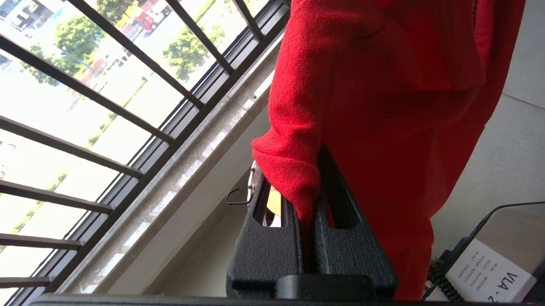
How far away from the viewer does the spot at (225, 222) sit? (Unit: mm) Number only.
988
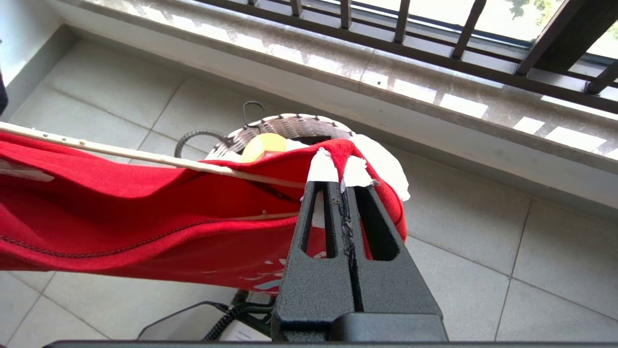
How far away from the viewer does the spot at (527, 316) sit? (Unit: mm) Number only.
765
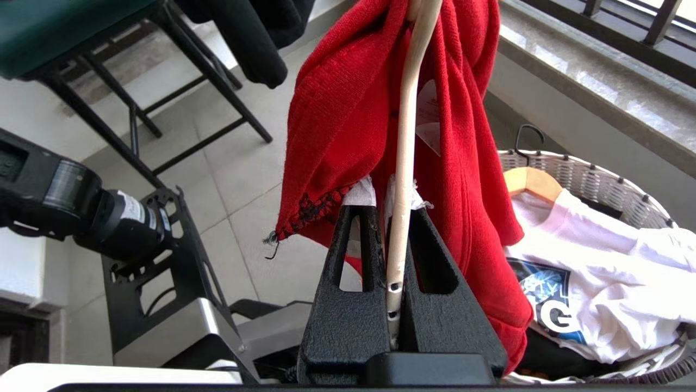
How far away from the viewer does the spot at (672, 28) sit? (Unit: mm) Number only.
610
